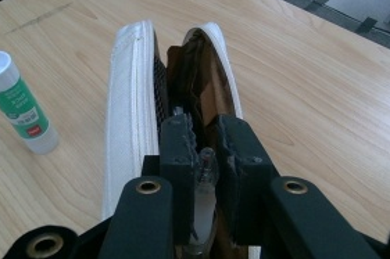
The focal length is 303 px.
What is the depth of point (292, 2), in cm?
146.7
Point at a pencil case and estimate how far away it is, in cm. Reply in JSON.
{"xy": [129, 115], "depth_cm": 14.7}
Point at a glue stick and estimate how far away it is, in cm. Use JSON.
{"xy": [15, 104], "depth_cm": 20.9}
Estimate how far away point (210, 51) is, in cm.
19.6
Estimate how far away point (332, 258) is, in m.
0.050
